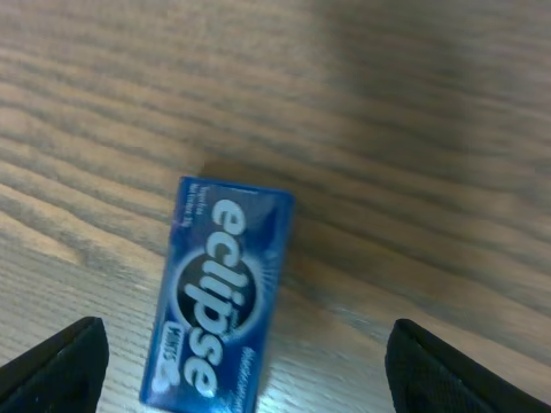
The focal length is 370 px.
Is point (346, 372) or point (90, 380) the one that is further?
point (346, 372)

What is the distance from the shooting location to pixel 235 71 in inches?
5.86

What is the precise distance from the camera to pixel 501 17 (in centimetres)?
14.5

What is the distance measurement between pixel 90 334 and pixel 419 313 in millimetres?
109

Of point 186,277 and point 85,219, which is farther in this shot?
point 85,219

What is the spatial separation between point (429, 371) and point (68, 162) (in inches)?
5.81

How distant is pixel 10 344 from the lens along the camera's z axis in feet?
0.471

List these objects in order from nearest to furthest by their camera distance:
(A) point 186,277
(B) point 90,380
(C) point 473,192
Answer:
(B) point 90,380 → (A) point 186,277 → (C) point 473,192

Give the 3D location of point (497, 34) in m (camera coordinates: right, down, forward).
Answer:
(0.082, -0.064, 0.145)

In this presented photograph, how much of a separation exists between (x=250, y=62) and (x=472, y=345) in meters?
0.133

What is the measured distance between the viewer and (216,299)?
0.118m

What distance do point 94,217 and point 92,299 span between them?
0.109 ft

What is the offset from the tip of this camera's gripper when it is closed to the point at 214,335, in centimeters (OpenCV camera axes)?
(-1.0, 0.7, 2.2)

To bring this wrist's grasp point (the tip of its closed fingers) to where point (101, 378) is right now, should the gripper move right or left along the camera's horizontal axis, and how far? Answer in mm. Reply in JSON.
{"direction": "left", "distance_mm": 36}

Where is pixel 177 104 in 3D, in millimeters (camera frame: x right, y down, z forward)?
(-40, -41, 149)

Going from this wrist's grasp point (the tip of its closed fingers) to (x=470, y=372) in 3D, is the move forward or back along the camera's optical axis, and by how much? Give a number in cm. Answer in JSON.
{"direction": "back", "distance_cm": 2.6}

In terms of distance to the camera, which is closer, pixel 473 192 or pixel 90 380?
pixel 90 380

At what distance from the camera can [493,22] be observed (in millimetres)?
145

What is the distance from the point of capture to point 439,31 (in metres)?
0.146

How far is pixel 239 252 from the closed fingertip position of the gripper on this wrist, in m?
0.031

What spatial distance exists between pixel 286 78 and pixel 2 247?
0.137 metres

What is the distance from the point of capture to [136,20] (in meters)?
0.154

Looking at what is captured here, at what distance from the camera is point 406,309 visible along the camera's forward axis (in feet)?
0.450

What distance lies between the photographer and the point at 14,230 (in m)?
0.148

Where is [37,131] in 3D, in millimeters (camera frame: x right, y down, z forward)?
(-103, -32, 151)

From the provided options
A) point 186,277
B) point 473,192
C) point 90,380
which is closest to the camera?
point 90,380

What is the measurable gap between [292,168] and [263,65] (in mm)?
43
